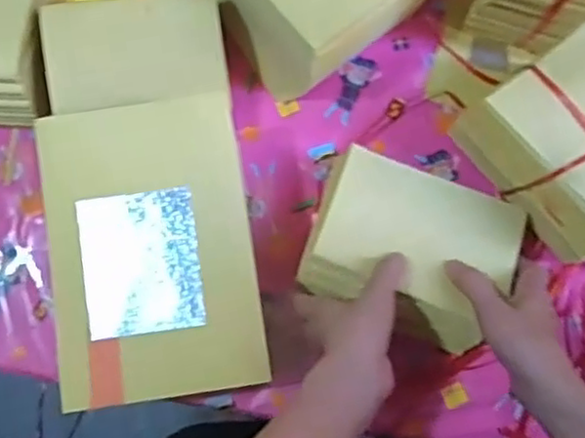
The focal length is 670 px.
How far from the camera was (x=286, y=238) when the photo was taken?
659mm

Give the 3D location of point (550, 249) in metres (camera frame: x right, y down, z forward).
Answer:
(0.236, 0.025, 0.656)

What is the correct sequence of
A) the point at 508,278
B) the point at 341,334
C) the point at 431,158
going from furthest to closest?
the point at 431,158, the point at 508,278, the point at 341,334

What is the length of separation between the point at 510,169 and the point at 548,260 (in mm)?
112

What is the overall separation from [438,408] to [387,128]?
0.869ft

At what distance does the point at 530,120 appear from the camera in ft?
1.78

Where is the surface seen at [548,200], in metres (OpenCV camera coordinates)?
(0.210, -0.017, 0.582)

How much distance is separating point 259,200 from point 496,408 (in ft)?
0.93

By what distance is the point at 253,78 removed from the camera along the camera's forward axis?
683 mm

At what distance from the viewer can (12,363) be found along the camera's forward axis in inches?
25.02

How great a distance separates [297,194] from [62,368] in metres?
0.28

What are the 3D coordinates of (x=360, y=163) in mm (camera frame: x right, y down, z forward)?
(59, -50, 594)

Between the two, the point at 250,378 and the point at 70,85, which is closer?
the point at 250,378

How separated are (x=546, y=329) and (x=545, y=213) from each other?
0.13m

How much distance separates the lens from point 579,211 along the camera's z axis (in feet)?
1.81

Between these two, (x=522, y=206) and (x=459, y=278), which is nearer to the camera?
(x=459, y=278)

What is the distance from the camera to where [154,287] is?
1.755 ft

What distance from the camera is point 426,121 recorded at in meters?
0.69

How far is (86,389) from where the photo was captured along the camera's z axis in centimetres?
51.7

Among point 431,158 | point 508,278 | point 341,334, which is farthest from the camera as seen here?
point 431,158

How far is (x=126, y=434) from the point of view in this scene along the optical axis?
1345 millimetres

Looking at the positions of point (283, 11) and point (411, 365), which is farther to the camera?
point (411, 365)

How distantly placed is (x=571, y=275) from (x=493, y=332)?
0.598 feet
